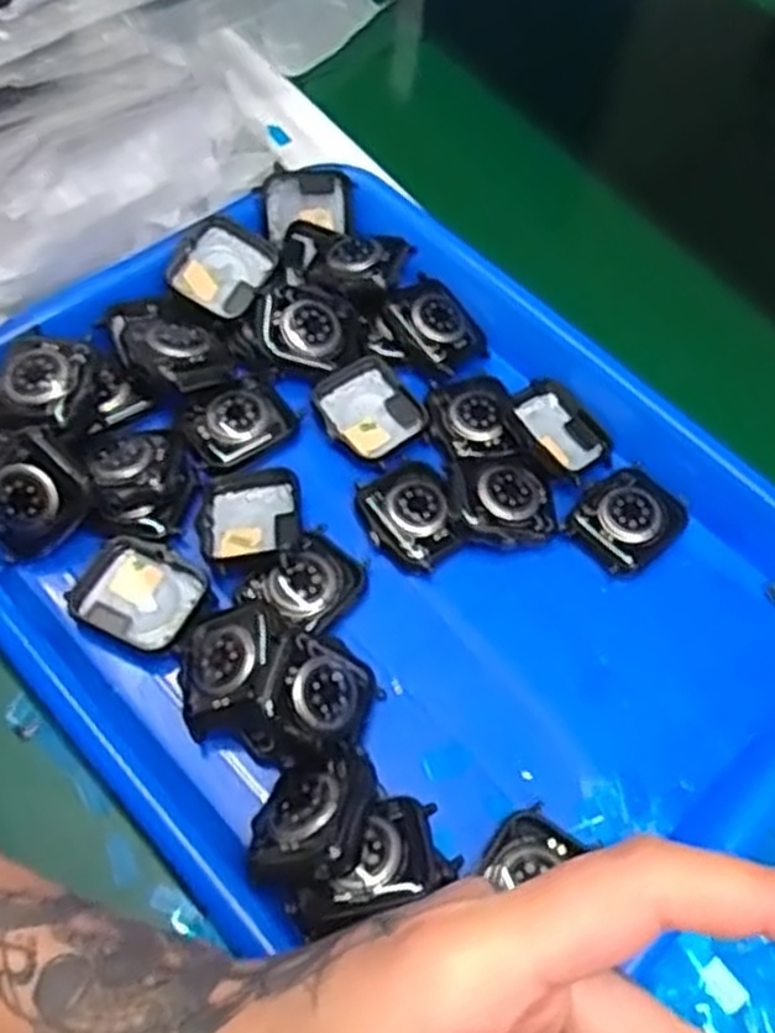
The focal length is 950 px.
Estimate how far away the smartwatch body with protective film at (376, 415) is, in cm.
39.6
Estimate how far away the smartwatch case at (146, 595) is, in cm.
34.9
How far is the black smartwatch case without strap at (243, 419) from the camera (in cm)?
38.5
